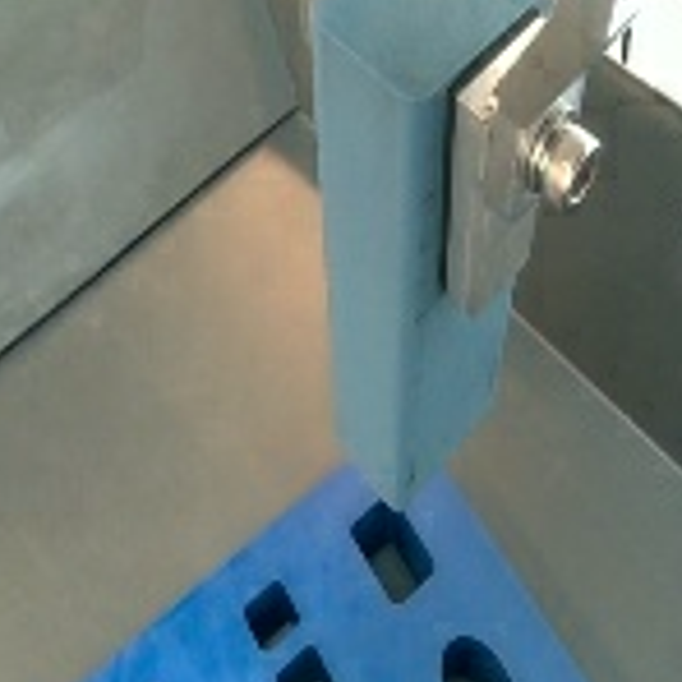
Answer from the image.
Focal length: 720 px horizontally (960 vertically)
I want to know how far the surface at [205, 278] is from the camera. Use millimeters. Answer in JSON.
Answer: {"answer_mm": 537}
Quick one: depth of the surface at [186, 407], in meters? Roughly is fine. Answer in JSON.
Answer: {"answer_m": 0.49}
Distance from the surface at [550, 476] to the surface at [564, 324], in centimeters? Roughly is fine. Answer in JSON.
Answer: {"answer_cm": 8}
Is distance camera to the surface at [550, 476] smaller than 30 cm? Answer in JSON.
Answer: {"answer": false}
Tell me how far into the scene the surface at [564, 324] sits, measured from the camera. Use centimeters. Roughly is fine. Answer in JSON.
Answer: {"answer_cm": 48}
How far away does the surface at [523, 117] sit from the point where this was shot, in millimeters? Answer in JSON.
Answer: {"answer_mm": 107}
